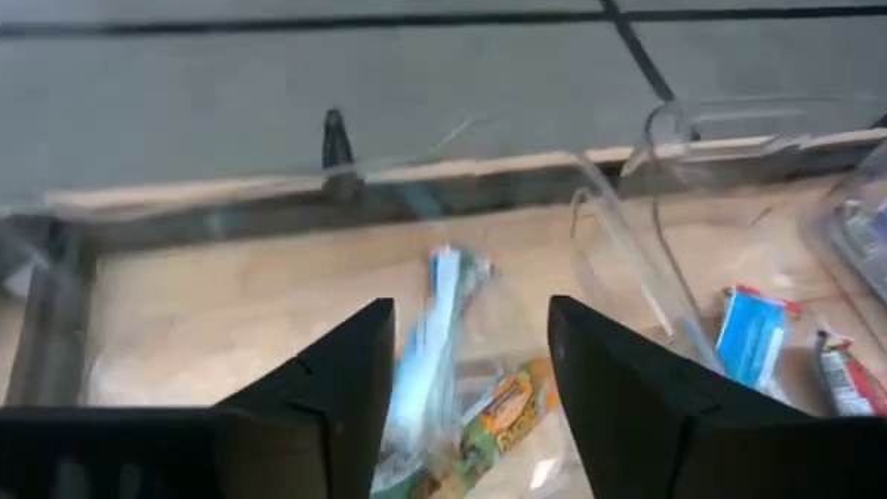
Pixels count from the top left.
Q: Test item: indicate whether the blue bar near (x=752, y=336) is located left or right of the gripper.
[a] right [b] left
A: a
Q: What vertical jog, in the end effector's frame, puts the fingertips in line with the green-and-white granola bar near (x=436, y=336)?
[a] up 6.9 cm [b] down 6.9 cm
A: b
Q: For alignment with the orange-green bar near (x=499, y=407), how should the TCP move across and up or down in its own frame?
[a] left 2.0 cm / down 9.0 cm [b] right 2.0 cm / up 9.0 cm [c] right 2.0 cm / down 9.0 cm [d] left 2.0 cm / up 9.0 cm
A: c
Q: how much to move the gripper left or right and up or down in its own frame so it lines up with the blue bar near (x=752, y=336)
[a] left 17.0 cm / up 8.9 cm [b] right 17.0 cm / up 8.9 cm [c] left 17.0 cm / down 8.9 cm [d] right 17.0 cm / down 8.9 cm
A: d
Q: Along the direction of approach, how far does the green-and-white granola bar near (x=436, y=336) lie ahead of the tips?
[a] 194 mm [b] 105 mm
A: b
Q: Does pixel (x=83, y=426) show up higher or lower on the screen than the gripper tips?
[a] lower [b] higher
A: a
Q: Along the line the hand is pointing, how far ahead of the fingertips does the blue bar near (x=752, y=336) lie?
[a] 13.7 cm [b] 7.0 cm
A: a
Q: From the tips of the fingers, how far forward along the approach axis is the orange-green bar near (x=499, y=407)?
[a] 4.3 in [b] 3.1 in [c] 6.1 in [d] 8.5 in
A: b
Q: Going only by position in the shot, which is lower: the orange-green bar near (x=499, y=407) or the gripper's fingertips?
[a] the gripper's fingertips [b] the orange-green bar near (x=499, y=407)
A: b
